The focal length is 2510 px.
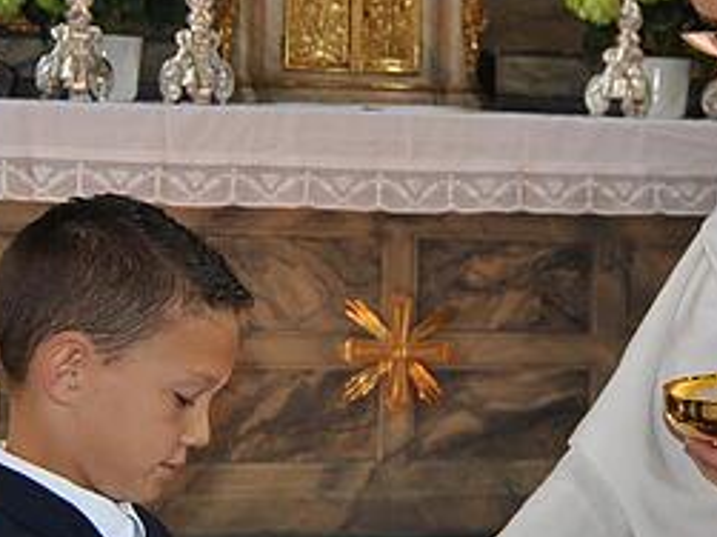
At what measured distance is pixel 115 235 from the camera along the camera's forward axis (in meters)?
2.43

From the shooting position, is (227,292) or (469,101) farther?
(469,101)

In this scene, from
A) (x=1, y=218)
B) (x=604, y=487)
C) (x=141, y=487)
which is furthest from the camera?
(x=1, y=218)

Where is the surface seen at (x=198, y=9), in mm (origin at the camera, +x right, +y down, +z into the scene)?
(-447, -722, 7051)

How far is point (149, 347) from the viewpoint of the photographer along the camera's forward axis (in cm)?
240

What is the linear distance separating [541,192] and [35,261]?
15.1ft

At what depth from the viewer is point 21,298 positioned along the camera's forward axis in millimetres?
2434

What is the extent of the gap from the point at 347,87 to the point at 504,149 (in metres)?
0.92

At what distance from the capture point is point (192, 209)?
6865mm

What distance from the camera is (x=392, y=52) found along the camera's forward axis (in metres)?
7.74

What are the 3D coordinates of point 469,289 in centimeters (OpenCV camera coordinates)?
(32, 6, 713)

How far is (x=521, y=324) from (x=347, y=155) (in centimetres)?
80

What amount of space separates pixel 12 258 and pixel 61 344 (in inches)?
4.7

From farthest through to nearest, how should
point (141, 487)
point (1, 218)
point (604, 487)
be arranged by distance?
point (1, 218)
point (604, 487)
point (141, 487)

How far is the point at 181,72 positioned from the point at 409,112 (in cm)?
67

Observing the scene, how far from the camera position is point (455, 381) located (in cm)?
714

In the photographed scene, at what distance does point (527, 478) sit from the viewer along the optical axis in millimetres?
7203

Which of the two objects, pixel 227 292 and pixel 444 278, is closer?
pixel 227 292

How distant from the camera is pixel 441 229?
278 inches

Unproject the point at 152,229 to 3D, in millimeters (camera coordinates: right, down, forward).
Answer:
(-201, -38, 2455)

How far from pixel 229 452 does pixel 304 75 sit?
1357 millimetres

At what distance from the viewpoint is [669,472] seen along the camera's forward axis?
10.5 ft

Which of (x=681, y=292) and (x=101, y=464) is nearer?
(x=101, y=464)
